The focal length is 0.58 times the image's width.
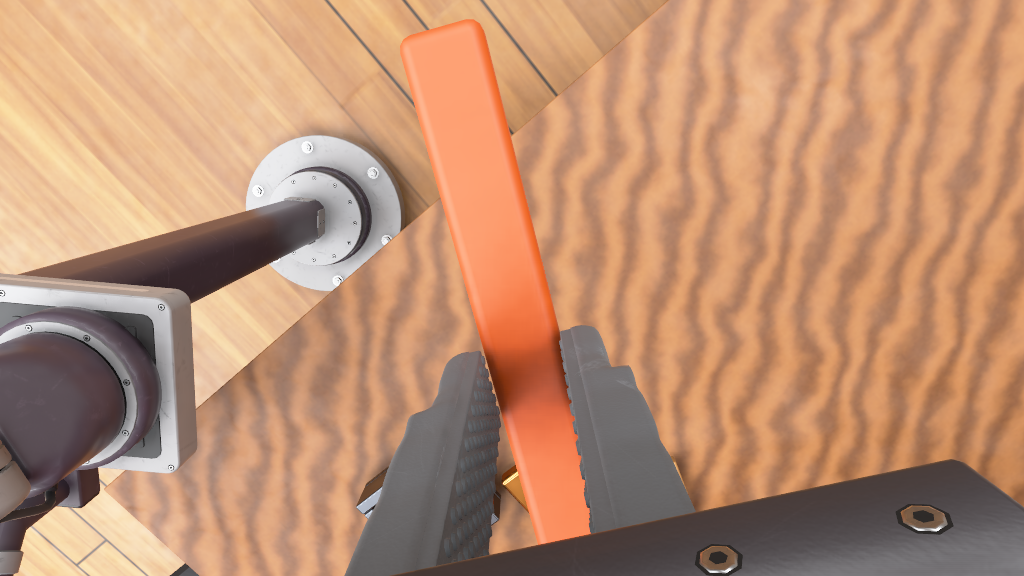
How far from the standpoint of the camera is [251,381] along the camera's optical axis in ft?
1.96

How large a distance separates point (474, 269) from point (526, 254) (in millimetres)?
16

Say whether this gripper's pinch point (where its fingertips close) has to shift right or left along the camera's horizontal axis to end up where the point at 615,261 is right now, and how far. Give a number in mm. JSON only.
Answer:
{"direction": "right", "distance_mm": 91}

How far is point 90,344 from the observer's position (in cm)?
44.4

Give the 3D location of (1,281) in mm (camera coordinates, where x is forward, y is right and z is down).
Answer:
(467, -395, -5)

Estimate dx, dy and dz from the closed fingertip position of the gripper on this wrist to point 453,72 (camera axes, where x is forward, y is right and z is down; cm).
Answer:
(-2.0, -2.1, -8.5)

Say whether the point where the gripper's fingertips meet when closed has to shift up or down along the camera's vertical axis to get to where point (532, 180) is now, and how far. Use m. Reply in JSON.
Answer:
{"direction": "up", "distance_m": 0.124}

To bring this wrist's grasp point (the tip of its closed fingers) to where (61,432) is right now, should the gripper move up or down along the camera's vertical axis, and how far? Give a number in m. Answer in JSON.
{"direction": "down", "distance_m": 0.071}

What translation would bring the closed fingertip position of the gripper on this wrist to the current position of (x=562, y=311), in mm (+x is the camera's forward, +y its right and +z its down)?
(390, 43, -4)

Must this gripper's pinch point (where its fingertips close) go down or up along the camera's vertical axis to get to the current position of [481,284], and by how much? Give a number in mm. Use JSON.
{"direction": "up", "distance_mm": 28}

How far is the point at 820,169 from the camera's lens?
0.54 m

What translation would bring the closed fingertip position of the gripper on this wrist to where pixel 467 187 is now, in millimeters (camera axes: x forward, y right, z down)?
(-13, -18, -55)

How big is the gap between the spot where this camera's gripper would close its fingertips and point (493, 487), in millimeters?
44

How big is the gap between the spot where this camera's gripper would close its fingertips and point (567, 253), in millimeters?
383

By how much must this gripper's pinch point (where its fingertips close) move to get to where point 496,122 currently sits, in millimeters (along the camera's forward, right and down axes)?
(-17, -10, -73)

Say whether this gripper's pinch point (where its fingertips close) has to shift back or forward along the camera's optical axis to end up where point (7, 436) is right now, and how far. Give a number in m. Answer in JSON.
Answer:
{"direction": "forward", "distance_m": 0.200}

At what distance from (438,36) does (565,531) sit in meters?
0.15

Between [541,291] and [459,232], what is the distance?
0.03 meters

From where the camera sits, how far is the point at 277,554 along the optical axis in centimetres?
64.7

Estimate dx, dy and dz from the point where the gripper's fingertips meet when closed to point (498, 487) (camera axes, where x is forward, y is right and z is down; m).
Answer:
(0.438, -0.019, 0.179)
